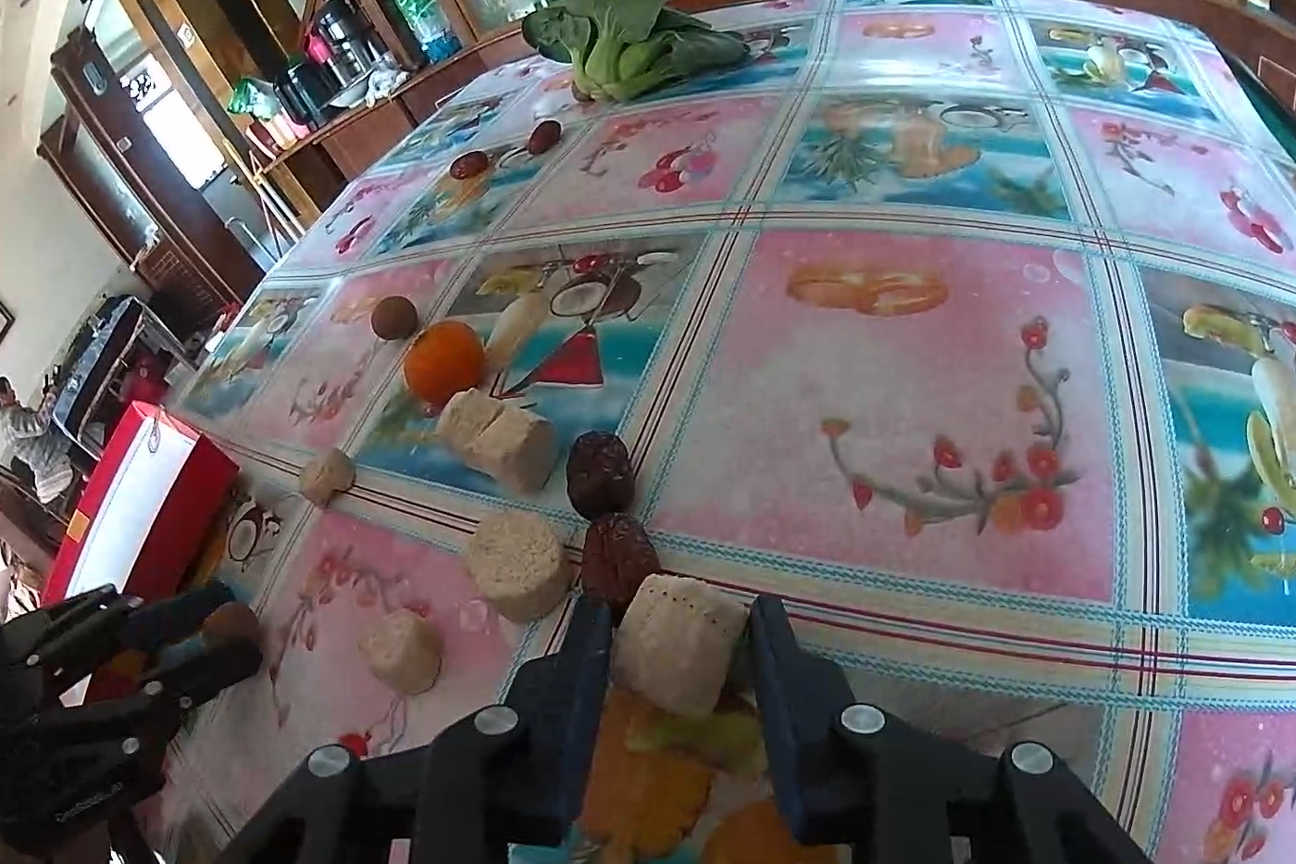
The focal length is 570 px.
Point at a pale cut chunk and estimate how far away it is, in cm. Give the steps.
Position in the image: (677, 638)
Edge pixels: (621, 623), (729, 662)
Apparent size = √((729 - 621)² + (662 - 623)²) = 115 px
Actual size ≈ 2.4 cm
Distance from the camera = focal length · actual size / apparent size = 570 · 2.4 / 115 = 11.9 cm
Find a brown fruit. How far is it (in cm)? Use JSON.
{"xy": [394, 316], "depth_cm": 24.2}
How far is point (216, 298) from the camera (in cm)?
267.4
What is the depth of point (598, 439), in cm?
15.7
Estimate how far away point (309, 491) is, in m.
0.196
